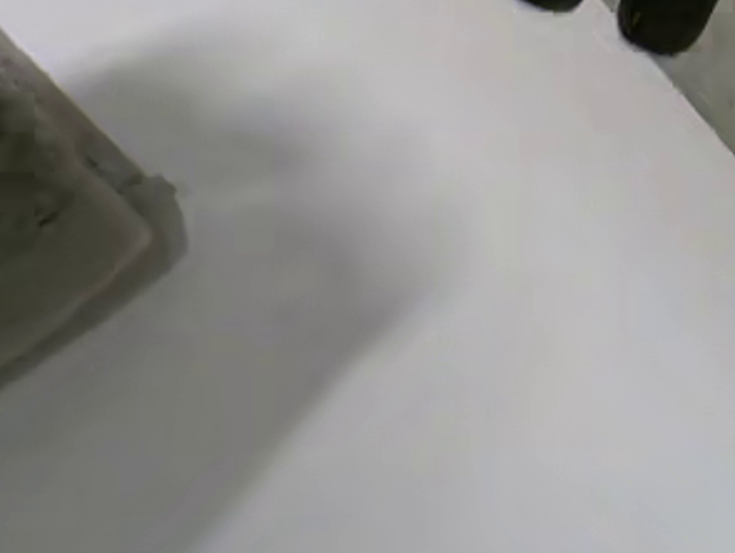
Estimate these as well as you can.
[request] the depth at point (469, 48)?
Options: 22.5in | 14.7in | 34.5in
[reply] 14.7in
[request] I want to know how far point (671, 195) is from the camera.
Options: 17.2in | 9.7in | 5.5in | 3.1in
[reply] 17.2in
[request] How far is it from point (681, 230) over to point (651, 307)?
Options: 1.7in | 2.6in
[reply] 2.6in
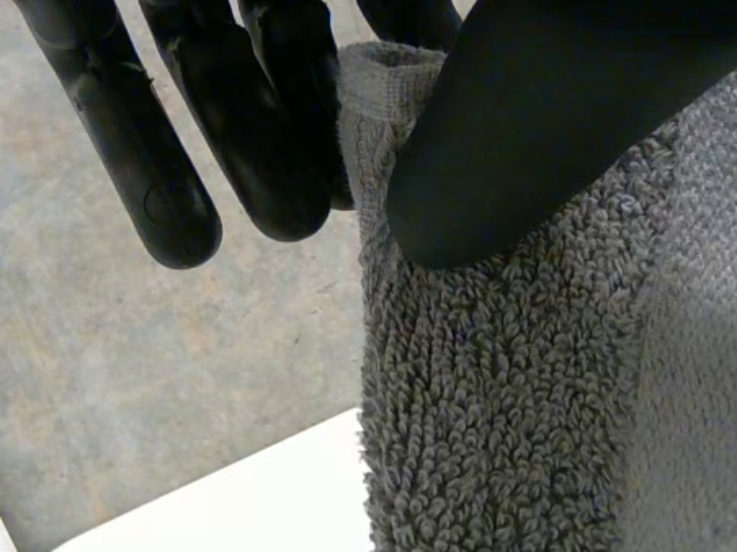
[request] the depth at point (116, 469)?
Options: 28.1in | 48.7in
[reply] 28.1in
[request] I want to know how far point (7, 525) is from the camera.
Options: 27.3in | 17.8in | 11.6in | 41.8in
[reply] 27.3in
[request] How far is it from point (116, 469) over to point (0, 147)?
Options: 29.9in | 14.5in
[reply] 14.5in
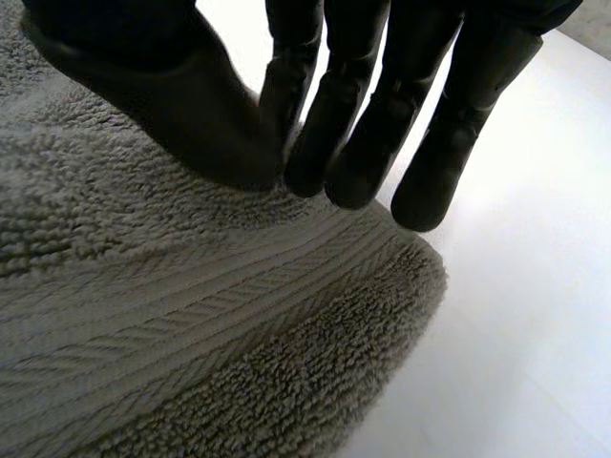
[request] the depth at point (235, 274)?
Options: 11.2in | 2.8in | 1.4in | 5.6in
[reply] 5.6in
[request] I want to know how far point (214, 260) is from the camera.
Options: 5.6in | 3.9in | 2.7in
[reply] 5.6in
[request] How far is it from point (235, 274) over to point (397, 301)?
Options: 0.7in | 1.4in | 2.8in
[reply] 2.8in
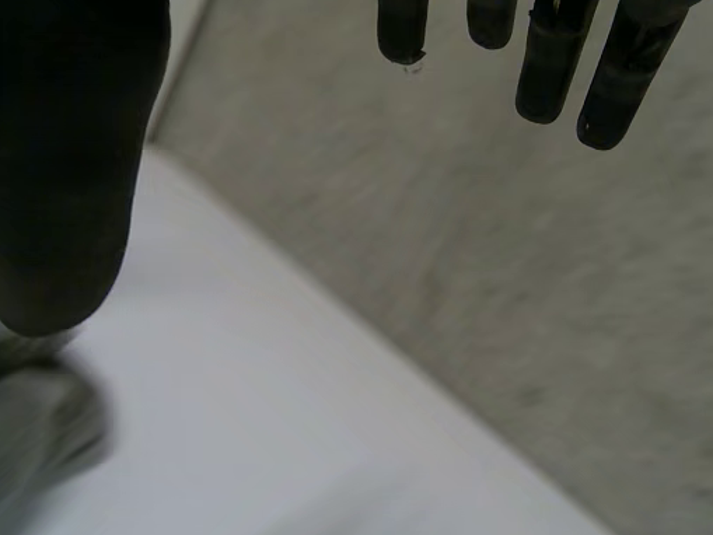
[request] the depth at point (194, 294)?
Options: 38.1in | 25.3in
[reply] 25.3in
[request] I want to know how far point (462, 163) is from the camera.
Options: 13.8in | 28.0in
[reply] 28.0in
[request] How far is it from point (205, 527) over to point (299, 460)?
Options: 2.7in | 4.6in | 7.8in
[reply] 4.6in
